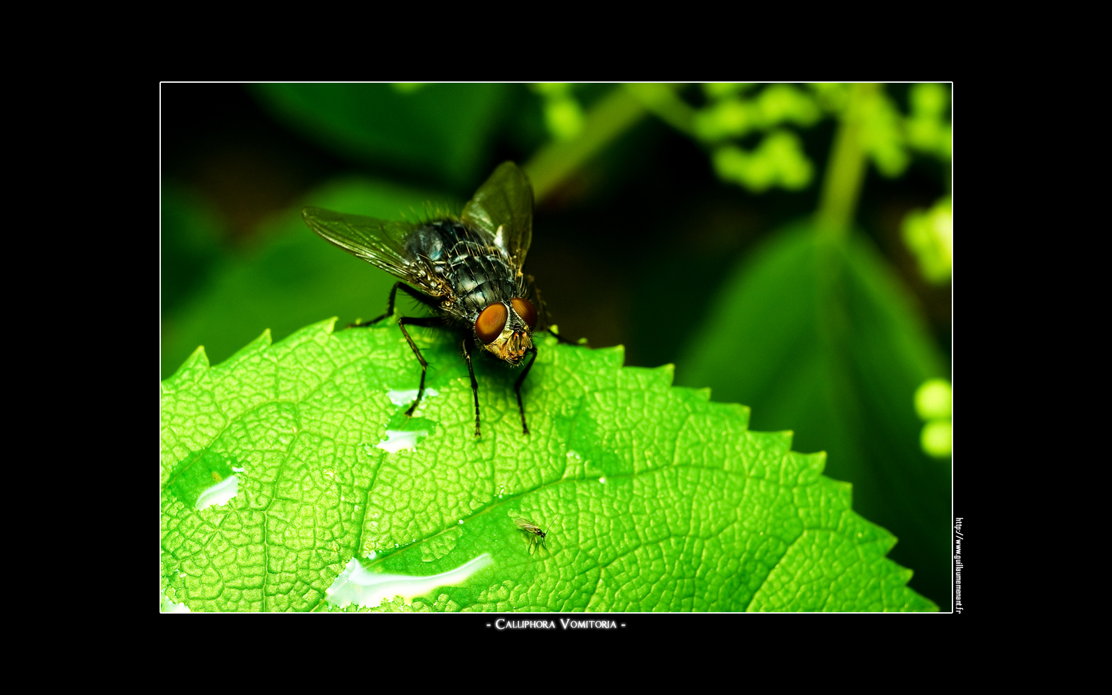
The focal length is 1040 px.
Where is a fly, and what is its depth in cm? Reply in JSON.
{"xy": [458, 271], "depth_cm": 6.2}
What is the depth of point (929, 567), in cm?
7.1
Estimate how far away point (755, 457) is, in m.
0.059
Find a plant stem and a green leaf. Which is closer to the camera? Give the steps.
Plant stem: at (845, 167), depth ~ 7.9 cm
Green leaf: at (462, 492), depth ~ 5.6 cm
Depths: 5.6 < 7.9
Closer: green leaf
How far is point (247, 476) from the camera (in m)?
0.055
